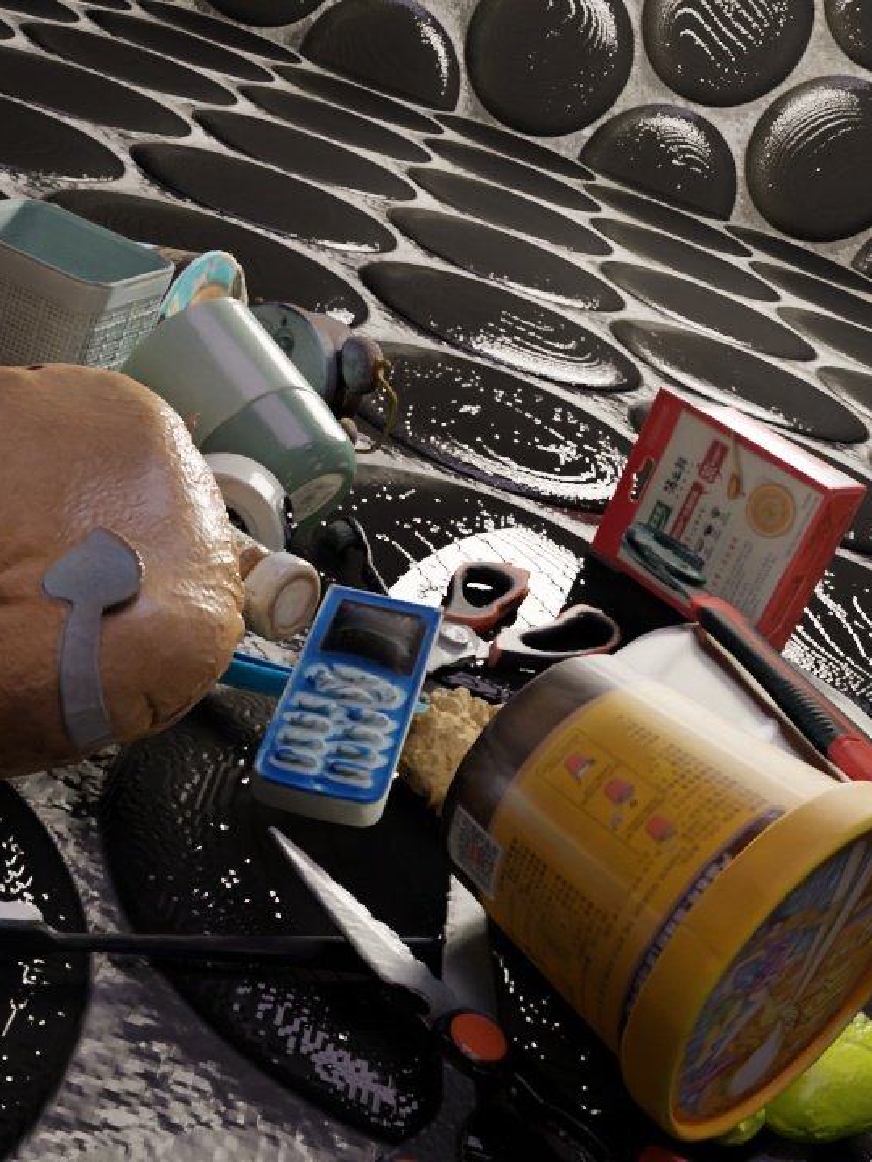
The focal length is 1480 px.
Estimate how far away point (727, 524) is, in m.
0.843
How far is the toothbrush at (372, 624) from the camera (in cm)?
71.4
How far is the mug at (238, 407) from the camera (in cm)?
75.0
